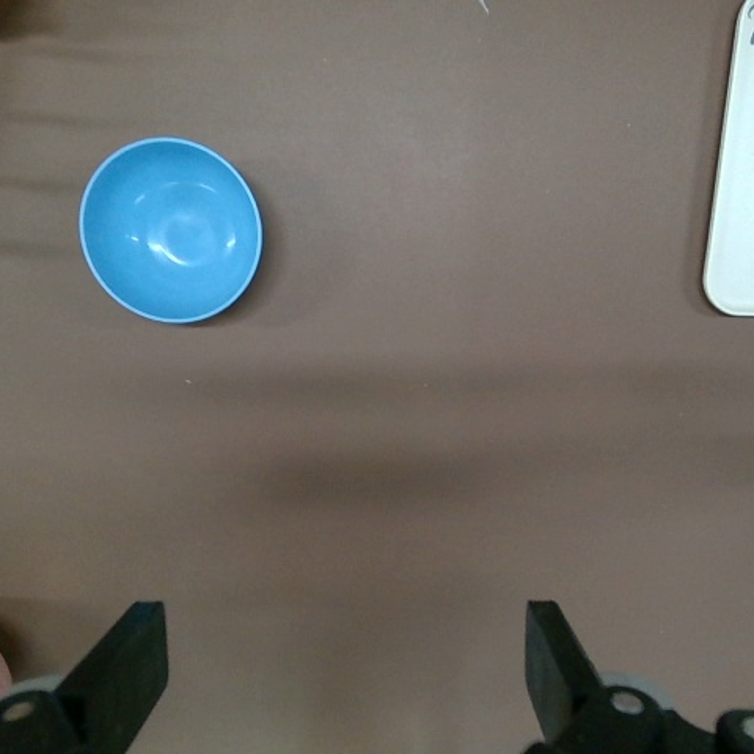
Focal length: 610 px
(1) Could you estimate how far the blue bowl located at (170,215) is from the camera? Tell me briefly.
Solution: The camera is separated from the blue bowl located at (170,215) by 48.7 cm.
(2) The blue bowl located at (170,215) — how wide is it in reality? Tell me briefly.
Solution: The blue bowl located at (170,215) has a width of 13.3 cm.
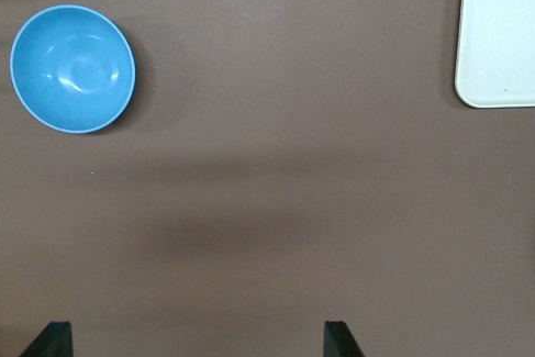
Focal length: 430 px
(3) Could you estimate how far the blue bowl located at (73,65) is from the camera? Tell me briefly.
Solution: The camera is separated from the blue bowl located at (73,65) by 49.4 cm.
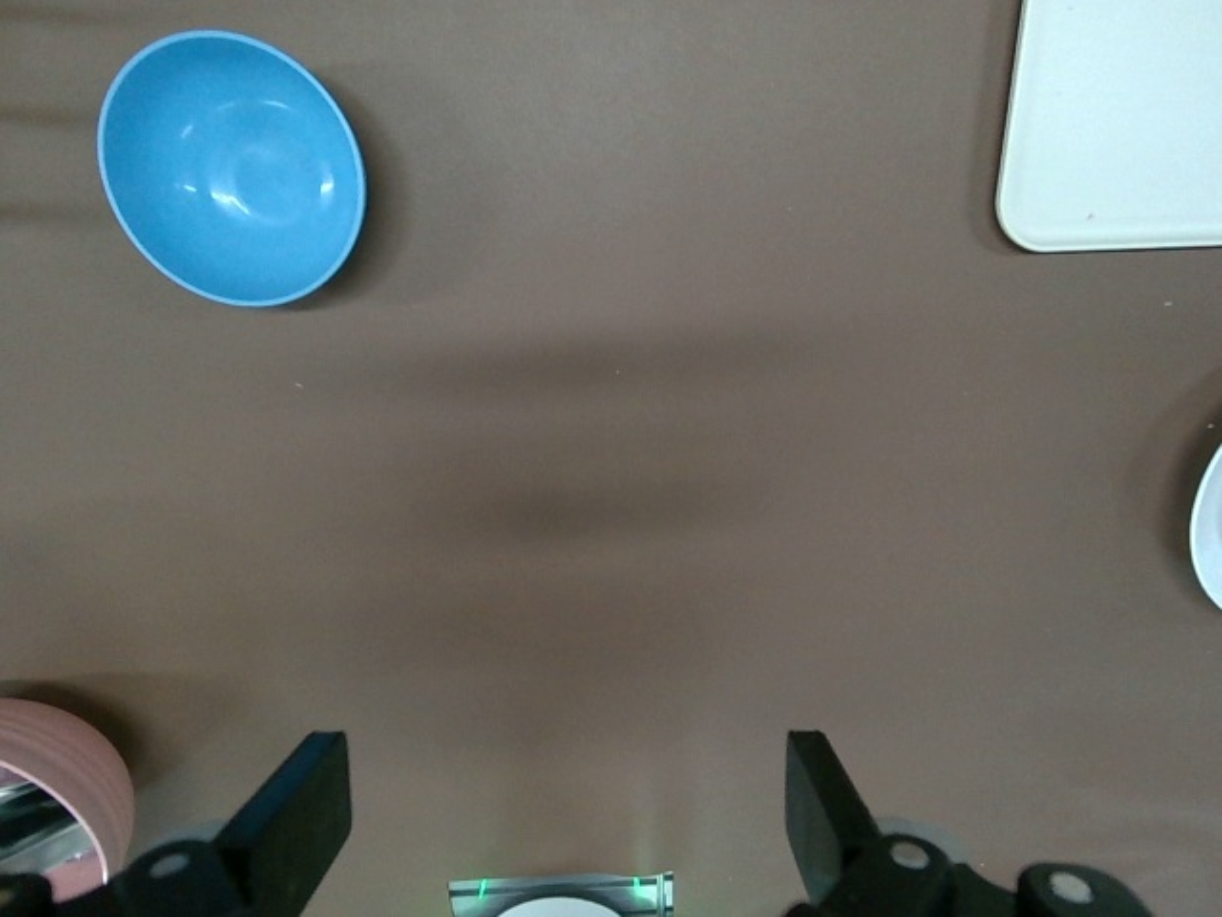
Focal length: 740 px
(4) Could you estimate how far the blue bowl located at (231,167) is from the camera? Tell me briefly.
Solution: The camera is separated from the blue bowl located at (231,167) by 42.0 cm.
